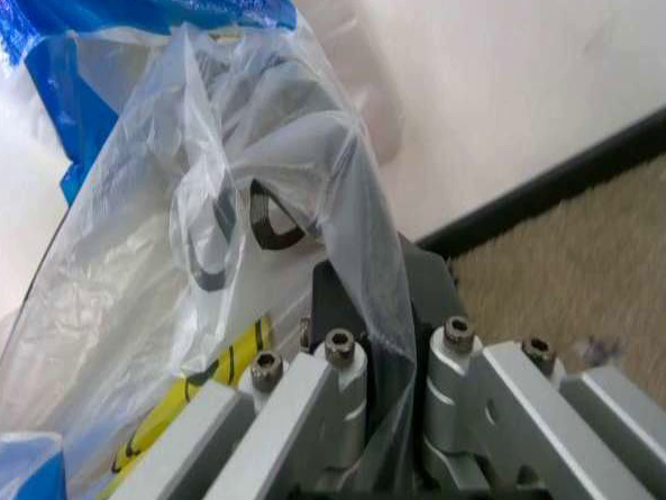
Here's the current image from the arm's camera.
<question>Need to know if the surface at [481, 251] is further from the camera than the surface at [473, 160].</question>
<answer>yes</answer>
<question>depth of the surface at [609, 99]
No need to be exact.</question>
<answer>The camera is 40cm from the surface at [609, 99].</answer>
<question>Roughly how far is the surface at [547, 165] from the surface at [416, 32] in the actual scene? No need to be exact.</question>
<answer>Approximately 22cm.</answer>
